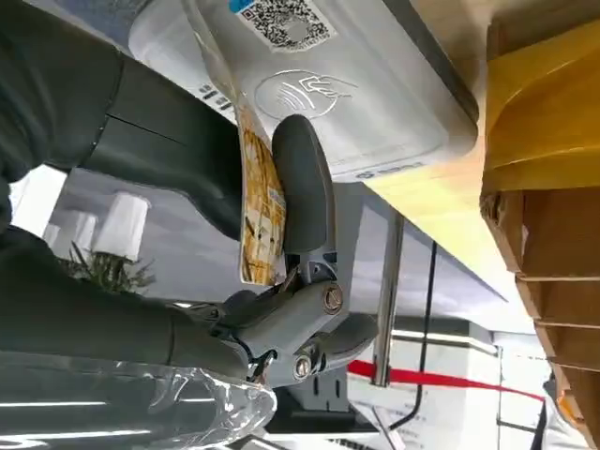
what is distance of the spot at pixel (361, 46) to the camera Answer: 11.4 cm
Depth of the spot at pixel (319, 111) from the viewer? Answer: 14.1 cm
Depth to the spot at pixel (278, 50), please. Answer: 12.0 cm
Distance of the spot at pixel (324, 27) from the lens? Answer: 11.0 cm
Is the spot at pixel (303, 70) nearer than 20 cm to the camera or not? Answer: yes
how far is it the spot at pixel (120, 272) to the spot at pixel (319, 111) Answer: 277.0 cm
